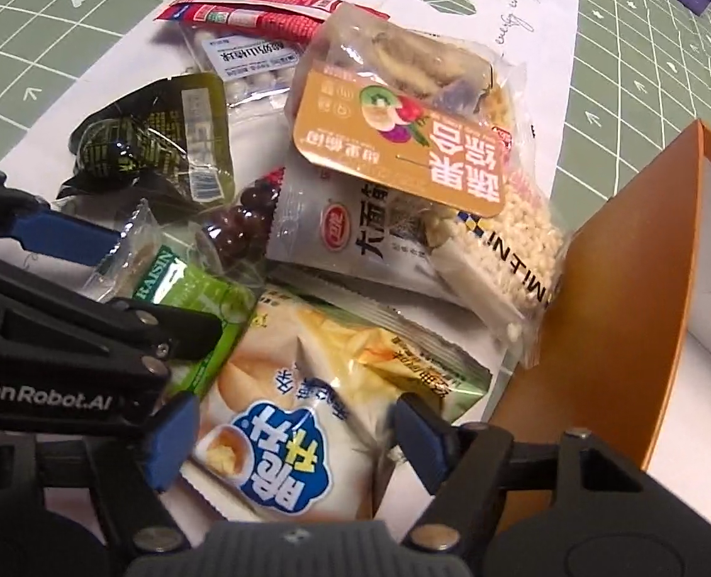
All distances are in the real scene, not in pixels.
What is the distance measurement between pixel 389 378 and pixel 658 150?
31.7cm

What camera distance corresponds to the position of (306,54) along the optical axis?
189 mm

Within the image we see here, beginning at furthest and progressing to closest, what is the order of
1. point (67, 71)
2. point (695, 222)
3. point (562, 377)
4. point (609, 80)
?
point (609, 80) → point (67, 71) → point (562, 377) → point (695, 222)

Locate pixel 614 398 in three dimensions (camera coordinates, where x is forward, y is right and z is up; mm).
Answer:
(123, 78, -32)

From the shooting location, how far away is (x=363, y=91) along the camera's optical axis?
13.9 centimetres

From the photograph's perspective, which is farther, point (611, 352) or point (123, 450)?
point (611, 352)

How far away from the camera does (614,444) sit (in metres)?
0.109

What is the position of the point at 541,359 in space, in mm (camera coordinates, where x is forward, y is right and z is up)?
(196, 83, -31)

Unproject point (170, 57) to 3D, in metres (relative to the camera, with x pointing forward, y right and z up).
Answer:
(0.255, -0.113, 0.147)

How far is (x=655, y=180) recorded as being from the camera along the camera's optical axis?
172 mm

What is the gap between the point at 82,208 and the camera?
208 millimetres

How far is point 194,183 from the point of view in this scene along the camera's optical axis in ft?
0.708

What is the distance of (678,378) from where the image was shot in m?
0.239

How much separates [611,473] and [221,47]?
0.270 meters

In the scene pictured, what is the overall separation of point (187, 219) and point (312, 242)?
7.1 centimetres

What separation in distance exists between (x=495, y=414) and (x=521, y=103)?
0.685 feet

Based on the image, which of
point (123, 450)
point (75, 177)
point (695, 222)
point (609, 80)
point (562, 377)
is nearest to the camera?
point (123, 450)

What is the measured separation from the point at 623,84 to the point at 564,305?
265 millimetres

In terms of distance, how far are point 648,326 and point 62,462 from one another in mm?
160

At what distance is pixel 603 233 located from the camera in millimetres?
206

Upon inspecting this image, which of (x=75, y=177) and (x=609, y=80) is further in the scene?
(x=609, y=80)

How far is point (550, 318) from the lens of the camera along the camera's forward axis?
21.4 centimetres
